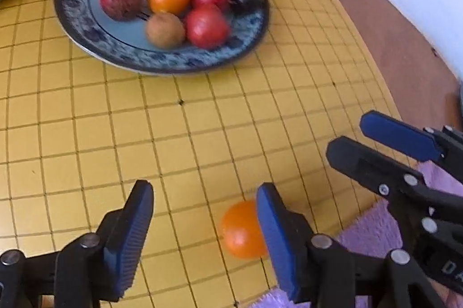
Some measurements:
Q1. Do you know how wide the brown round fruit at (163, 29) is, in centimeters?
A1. 2.7

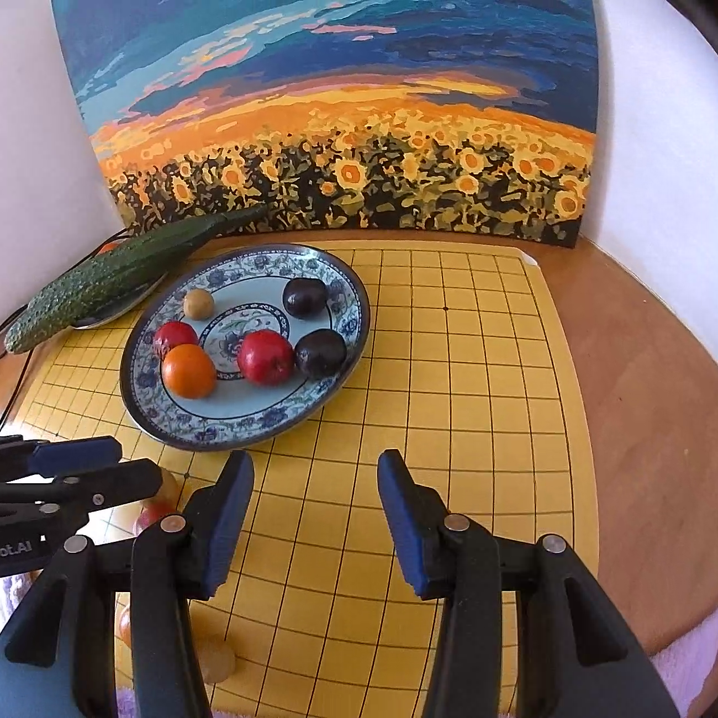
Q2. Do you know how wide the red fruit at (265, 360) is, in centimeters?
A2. 3.2

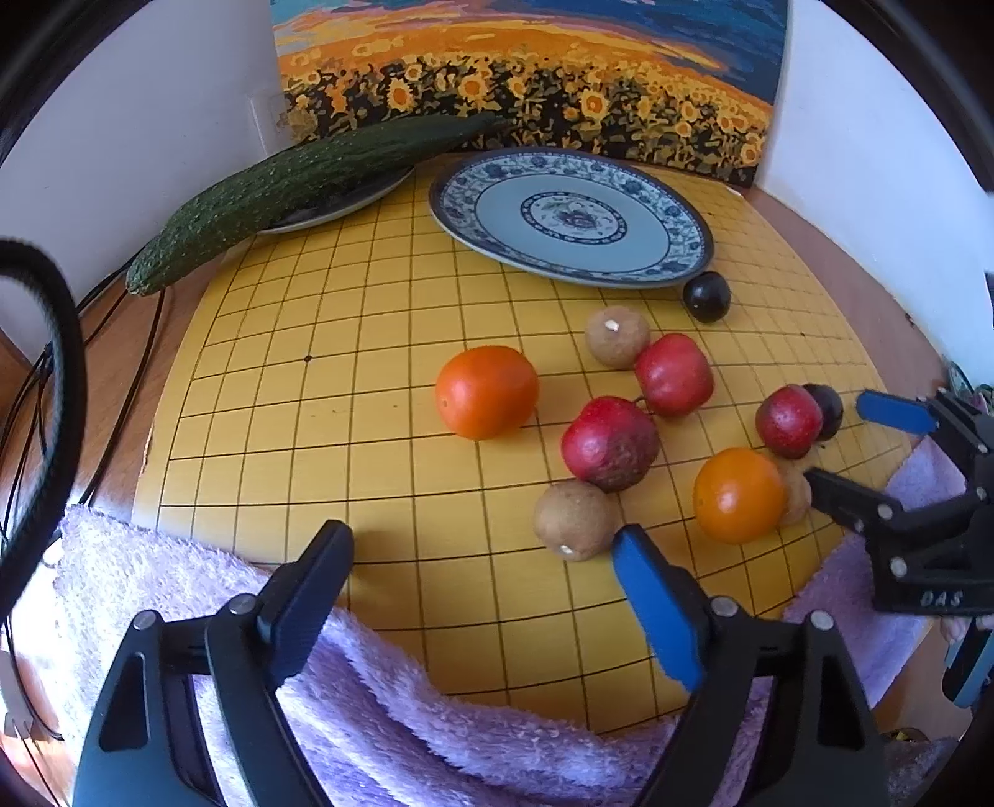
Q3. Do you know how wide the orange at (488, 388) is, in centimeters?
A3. 3.4

